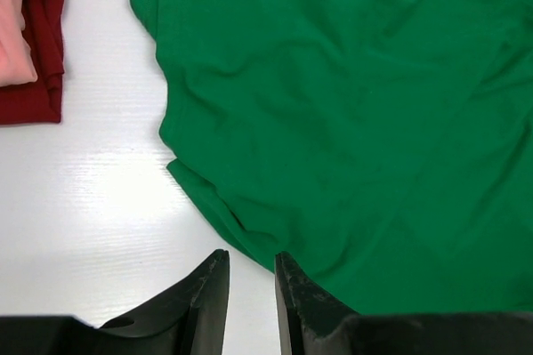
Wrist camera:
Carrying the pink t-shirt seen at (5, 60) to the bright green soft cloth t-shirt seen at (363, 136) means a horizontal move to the right in the frame.
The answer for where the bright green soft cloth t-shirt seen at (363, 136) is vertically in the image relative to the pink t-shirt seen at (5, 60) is down.
